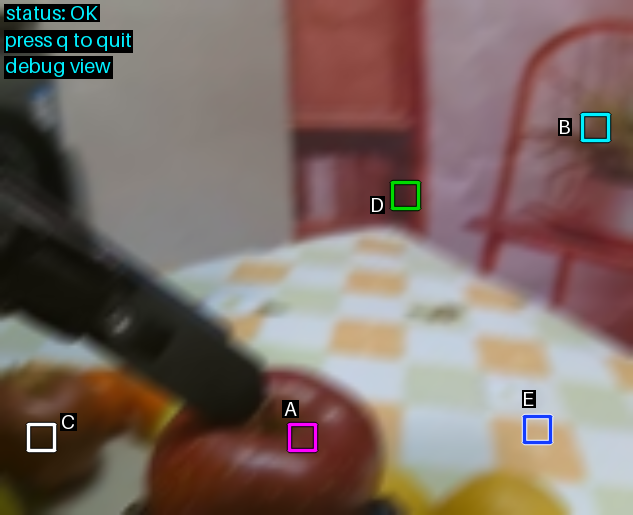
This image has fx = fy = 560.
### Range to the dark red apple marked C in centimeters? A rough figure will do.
22 cm

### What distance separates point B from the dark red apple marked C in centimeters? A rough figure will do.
81 cm

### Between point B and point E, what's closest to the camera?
point E

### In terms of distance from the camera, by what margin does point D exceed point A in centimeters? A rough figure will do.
72 cm

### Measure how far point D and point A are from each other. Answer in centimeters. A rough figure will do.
75 cm

